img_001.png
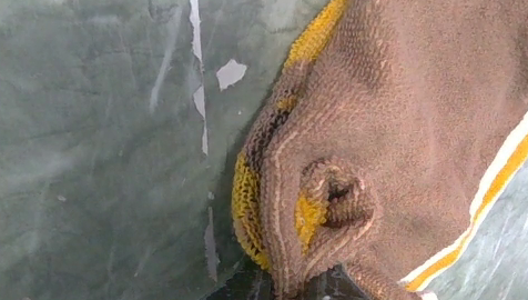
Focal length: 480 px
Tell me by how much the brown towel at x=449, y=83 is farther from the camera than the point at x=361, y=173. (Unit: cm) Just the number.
3.3

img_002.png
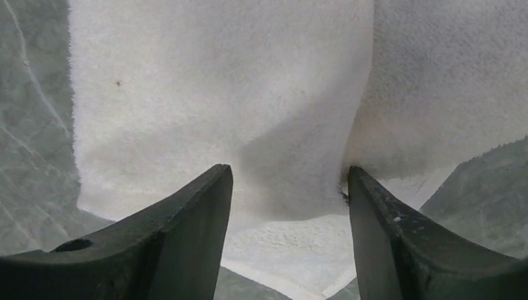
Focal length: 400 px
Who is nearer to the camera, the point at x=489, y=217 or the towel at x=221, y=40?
towel at x=221, y=40

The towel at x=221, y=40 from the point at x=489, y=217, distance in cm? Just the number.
13.7

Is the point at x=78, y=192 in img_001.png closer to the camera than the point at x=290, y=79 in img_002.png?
yes

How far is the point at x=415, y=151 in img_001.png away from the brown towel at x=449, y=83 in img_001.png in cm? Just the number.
2.9

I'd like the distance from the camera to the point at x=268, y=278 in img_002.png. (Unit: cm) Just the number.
24.4

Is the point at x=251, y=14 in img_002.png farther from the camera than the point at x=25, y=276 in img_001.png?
yes

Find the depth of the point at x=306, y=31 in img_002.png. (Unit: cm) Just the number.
13.2

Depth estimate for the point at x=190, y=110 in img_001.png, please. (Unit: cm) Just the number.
12.3

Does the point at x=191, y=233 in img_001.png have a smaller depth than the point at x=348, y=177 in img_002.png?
yes

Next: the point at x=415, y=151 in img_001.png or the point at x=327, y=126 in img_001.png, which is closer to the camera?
point at x=327, y=126 in img_001.png

